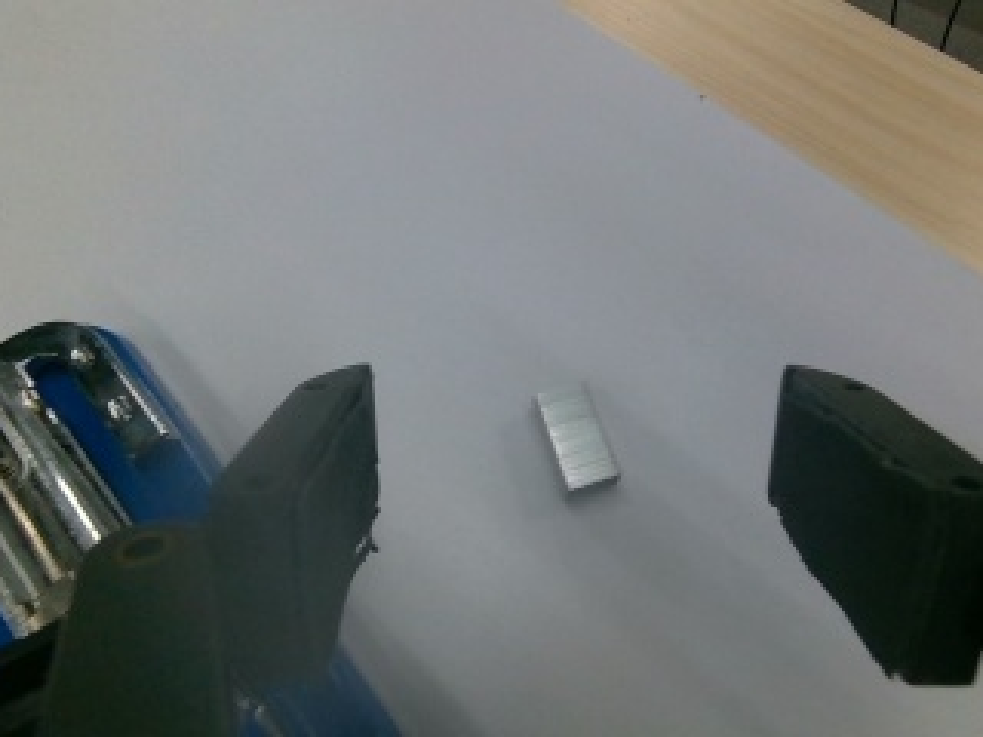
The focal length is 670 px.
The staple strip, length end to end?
2.4 centimetres
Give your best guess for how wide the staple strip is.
1.2 centimetres
